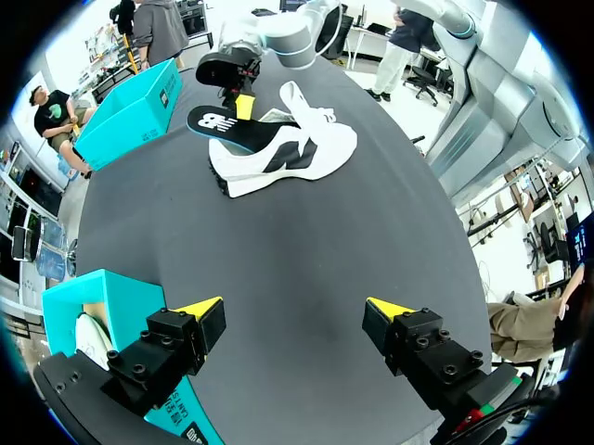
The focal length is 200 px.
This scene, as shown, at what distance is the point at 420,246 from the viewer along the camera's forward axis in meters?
0.33

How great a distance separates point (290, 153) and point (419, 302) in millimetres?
352

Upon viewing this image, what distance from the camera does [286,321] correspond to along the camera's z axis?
0.27 metres

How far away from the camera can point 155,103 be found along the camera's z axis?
33.1cm

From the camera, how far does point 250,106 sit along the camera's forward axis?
0.26 m

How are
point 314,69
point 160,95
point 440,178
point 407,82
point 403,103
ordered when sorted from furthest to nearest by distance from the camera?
1. point 407,82
2. point 403,103
3. point 440,178
4. point 314,69
5. point 160,95

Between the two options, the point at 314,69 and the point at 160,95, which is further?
the point at 314,69

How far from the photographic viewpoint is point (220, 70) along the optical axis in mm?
242

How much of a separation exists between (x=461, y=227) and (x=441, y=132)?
0.53m

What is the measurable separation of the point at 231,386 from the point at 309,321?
17.1cm

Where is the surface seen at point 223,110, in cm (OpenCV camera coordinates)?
(-11.4, -18.4, 25.5)

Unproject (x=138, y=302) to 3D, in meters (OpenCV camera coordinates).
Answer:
(-0.217, 0.104, 0.191)

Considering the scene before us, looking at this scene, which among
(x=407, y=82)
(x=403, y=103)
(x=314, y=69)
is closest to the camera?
(x=314, y=69)

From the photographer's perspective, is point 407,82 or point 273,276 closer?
point 273,276

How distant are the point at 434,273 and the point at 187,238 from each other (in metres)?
0.47

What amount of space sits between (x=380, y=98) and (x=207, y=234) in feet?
7.86

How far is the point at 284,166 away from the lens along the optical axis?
0.32 metres

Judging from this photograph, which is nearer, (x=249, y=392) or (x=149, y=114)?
(x=249, y=392)

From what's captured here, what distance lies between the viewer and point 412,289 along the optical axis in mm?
298

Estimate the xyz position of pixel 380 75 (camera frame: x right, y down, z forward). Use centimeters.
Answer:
(86.9, -154.5, 140.7)

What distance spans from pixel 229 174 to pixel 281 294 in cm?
20.6

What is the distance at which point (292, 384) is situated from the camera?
0.757 feet

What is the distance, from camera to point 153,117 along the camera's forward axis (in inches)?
13.25
